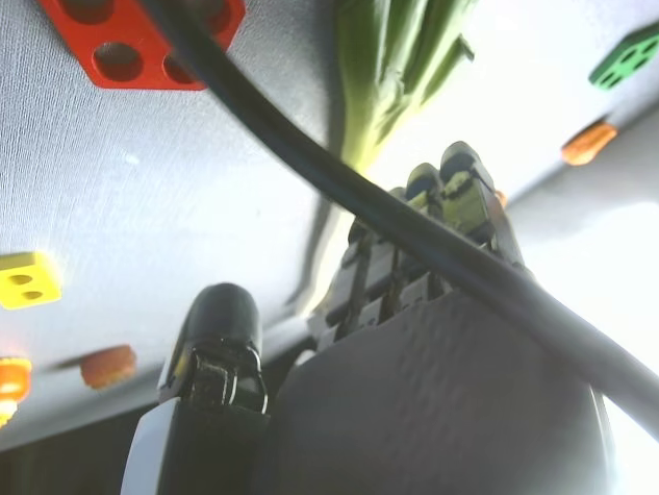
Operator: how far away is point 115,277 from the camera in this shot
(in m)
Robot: Estimated at 0.219 m.
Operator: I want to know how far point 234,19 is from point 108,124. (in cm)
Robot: I get 6.1 cm.
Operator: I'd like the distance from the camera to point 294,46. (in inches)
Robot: Maybe 4.9 in.
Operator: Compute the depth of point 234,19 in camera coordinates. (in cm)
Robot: 10.0 cm from the camera.
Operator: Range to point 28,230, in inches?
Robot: Roughly 6.1 in from the viewpoint.
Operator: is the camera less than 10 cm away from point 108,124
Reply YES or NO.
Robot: NO
